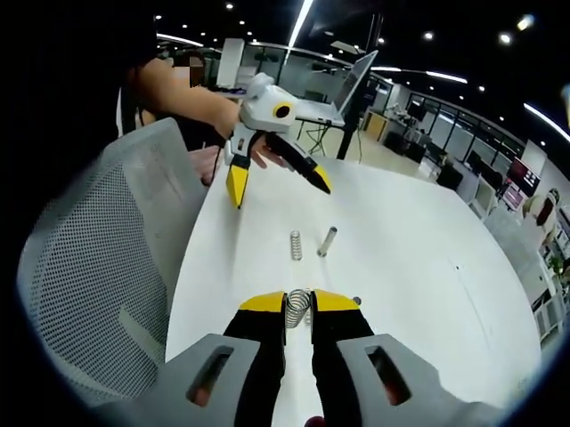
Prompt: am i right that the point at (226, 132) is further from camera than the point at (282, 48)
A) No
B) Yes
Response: A) No

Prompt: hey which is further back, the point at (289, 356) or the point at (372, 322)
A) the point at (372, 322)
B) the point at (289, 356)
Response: A) the point at (372, 322)

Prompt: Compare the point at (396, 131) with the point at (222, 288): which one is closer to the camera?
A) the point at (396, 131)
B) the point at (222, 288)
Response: B) the point at (222, 288)

